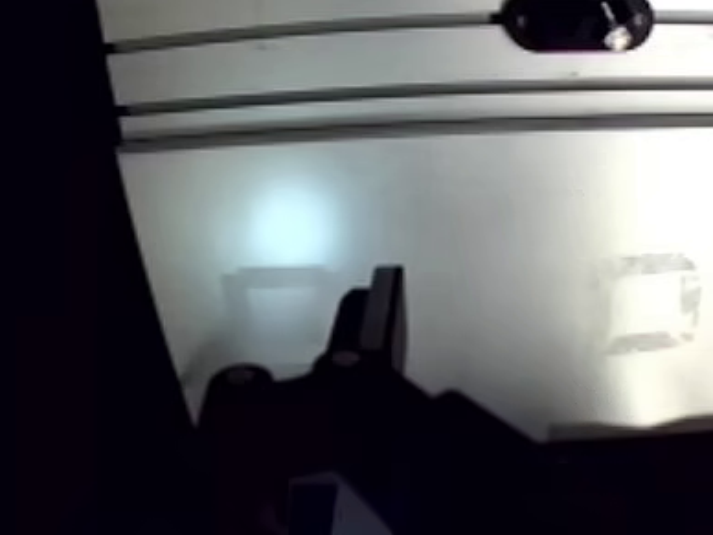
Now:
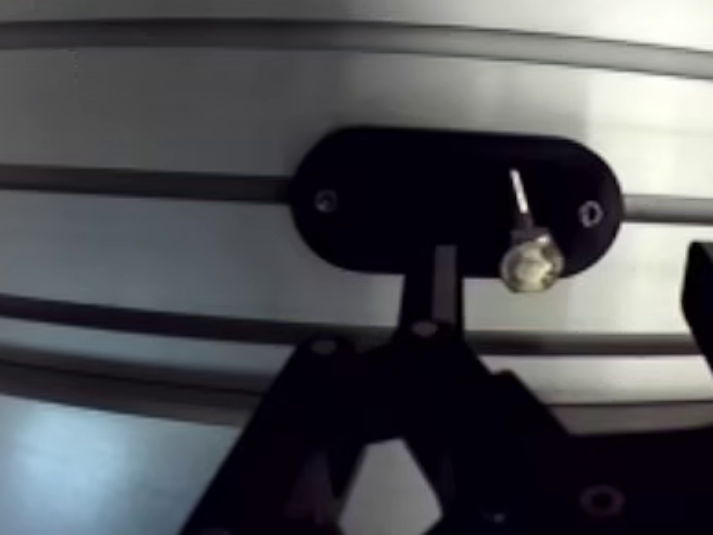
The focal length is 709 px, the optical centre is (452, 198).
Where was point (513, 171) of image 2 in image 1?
[603, 3]
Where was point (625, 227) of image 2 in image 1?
[655, 25]
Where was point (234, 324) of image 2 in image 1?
[473, 86]
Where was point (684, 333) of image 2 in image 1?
[690, 79]
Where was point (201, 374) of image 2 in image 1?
[456, 113]
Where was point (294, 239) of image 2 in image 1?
[507, 40]
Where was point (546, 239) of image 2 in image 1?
[623, 29]
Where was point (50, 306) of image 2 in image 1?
[369, 90]
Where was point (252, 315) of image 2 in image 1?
[484, 79]
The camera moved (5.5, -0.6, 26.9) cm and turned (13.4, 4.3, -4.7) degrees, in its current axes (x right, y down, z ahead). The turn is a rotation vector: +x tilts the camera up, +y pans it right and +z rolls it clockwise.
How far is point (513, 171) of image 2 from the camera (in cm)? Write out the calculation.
In image 1: (603, 3)
Lens distortion: too large to triangulate
Depth ≈ 21.7 cm
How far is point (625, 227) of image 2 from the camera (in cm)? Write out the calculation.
In image 1: (655, 25)
Lens distortion: too large to triangulate
Depth ≈ 23.3 cm
